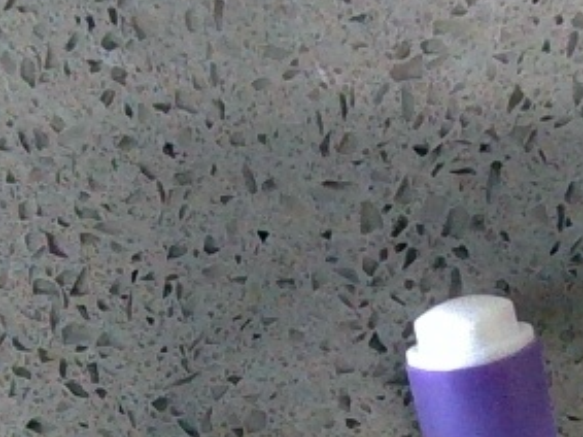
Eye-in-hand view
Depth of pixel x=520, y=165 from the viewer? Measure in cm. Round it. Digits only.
10
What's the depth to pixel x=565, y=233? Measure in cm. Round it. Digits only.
10
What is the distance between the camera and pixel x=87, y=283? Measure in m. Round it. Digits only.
0.11
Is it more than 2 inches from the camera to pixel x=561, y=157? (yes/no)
yes
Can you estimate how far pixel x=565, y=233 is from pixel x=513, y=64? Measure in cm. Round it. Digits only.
2
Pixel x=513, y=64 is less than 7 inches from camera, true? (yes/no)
yes
